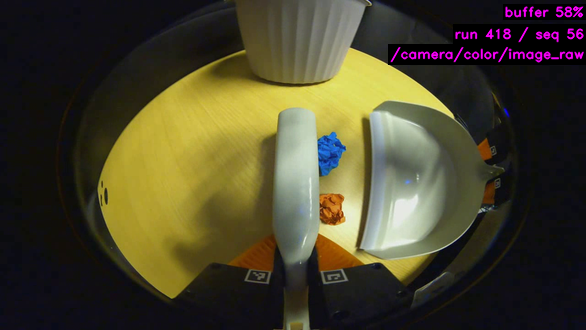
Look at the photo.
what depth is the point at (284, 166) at 11.1 cm
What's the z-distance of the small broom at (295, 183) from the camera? 10.6 cm
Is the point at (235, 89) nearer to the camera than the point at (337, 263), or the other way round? the point at (337, 263)
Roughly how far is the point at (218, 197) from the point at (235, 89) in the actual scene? 20.5 cm
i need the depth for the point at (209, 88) 21.2 cm
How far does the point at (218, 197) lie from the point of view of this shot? 15.4 cm
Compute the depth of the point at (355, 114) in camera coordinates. 19.7 cm
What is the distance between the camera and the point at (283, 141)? 11.8 cm
